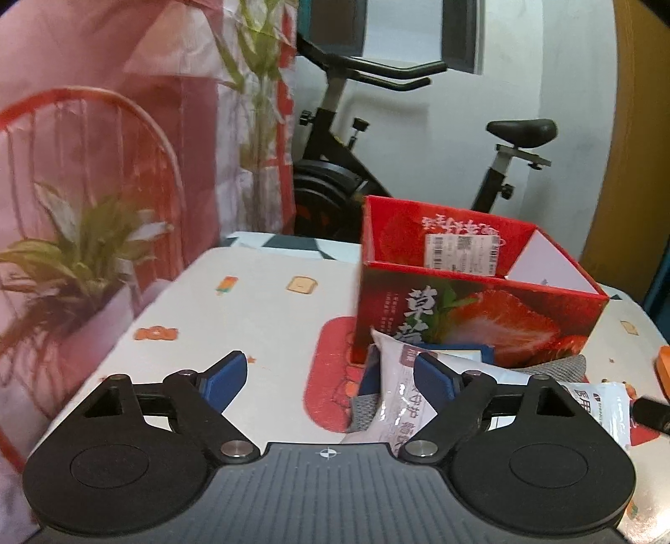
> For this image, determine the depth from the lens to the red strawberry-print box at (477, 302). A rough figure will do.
28cm from the camera.
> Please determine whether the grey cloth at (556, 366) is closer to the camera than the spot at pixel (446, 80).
Yes.
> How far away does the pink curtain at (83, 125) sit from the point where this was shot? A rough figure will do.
I'd say 21cm.
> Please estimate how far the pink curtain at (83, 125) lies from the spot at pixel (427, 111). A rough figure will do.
About 117cm apart.
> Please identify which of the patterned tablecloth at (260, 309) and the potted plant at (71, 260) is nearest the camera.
Going with the potted plant.
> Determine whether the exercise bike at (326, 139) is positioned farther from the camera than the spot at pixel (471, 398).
Yes.
